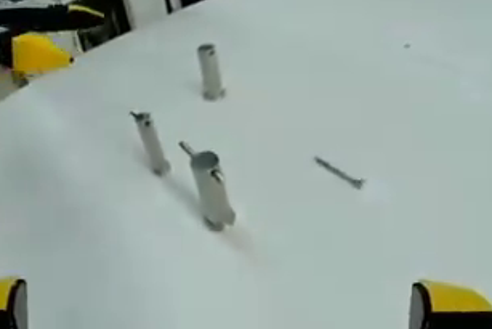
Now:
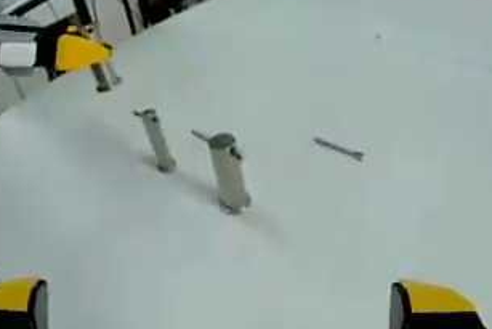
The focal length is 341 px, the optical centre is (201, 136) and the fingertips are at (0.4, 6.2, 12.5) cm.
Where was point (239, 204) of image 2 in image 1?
[223, 221]
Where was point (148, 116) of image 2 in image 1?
[142, 119]
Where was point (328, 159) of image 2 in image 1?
[327, 182]
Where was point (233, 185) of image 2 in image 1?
[216, 203]
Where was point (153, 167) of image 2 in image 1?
[147, 169]
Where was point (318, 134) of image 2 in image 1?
[320, 154]
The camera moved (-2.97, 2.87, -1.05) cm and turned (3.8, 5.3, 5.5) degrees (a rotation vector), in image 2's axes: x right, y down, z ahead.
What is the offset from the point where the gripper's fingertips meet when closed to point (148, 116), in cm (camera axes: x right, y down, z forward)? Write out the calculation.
Match in image 1: (142, 119)
Lens distortion: small
With the camera's turn undone = (142, 119) rotated by (-3.8, -5.3, -5.5) degrees = (109, 149)
Parallax in x = 109 - 148 = -39 px
Pixels from centre = 109 - 201 = -92 px
Depth = (focal length × move right - pixels from centre × move ahead) / parallax = (341 × (-2.97) - (-92) × (-1.05)) / (-39) = (-1012.77 - 96.6) / (-39) = -1109.37 / (-39) = 28.4 cm
Right of the camera = (x - centre x) × depth / focal length = (148 - 201) × 28.4 / 341 = -4.4 cm
Down from the camera = (y - centre y) × depth / focal length = (116 - 136) × 28.4 / 341 = -1.7 cm
Offset = (right, down, depth) - fingertips = (-4.4, -1.7, 28.4) - (0.4, 6.2, 12.5) = (-4.8, -7.9, 15.9) cm
Would the fingertips close on that exact spot? no
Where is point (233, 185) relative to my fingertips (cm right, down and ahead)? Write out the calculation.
Match in image 1: (216, 203)
Lens distortion: small
With the camera's turn undone = (216, 203) rotated by (-3.8, -5.3, -5.5) degrees = (192, 227)
Parallax in y = 227 - 185 = 42 px
Pixels from centre = 227 - 136 = 91 px
Depth = (focal length × move down - pixels from centre × move ahead) / parallax = (341 × 2.87 - 91 × (-1.05)) / 42 = (978.67 - (-95.55)) / 42 = 1074.22 / 42 = 25.6 cm
Right of the camera = (x - centre x) × depth / focal length = (233 - 201) × 25.6 / 341 = 2.4 cm
Down from the camera = (y - centre y) × depth / focal length = (185 - 136) × 25.6 / 341 = 3.7 cm
Offset = (right, down, depth) - fingertips = (2.4, 3.7, 25.6) - (0.4, 6.2, 12.5) = (2.0, -2.5, 13.1) cm
Would the fingertips close on that exact spot? no
